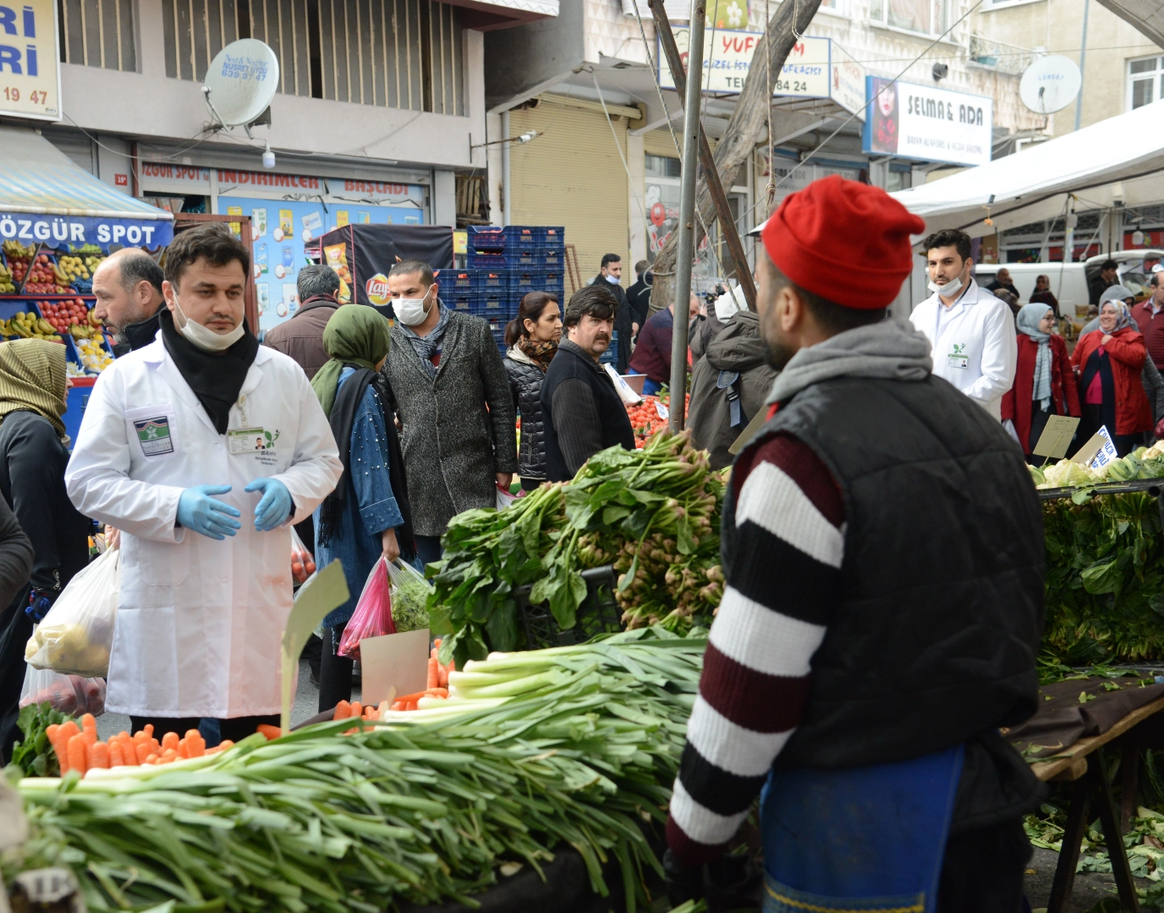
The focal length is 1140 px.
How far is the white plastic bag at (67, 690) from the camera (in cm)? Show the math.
Opposite edges: (22, 686), (105, 698)
True size ≈ 32.1 cm
Apparent size = √((105 - 22)² + (698 - 686)²) = 84 px
Depth = focal length × true size / apparent size = 1140 × 32.1 / 84 = 435.6 cm
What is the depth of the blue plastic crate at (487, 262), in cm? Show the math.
Opposite edges: (468, 261), (506, 261)
True size ≈ 38.3 cm
Apparent size = 506 - 468 = 38 px
Depth = focal length × true size / apparent size = 1140 × 38.3 / 38 = 1149.0 cm
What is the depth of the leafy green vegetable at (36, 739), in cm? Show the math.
Opposite edges: (43, 702), (43, 776)
True size ≈ 17.2 cm
Apparent size = 776 - 702 = 74 px
Depth = focal length × true size / apparent size = 1140 × 17.2 / 74 = 265.0 cm
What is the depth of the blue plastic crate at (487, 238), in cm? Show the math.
Opposite edges: (467, 240), (506, 240)
True size ≈ 38.9 cm
Apparent size = 506 - 467 = 39 px
Depth = focal length × true size / apparent size = 1140 × 38.9 / 39 = 1137.1 cm
